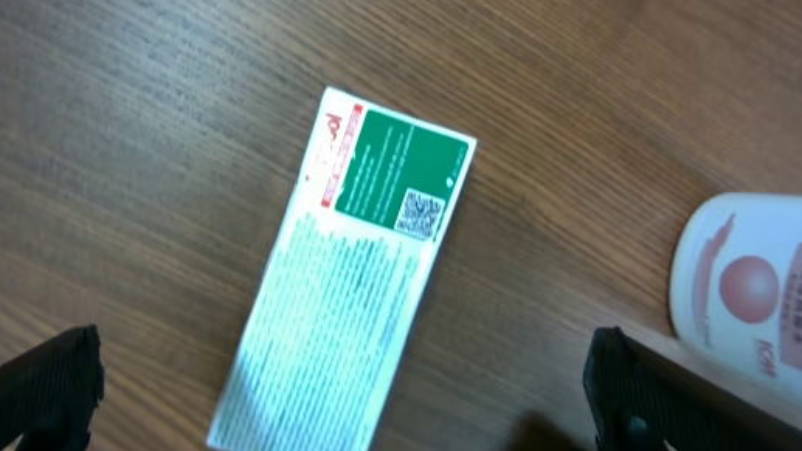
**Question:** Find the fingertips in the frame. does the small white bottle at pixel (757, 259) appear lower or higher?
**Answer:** higher

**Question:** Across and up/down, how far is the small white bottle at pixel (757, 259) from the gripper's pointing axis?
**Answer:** right 5.1 in, then down 0.8 in

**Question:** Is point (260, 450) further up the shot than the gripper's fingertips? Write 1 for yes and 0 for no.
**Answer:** 0

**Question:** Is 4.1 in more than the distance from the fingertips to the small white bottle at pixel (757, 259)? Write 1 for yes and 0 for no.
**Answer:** 0

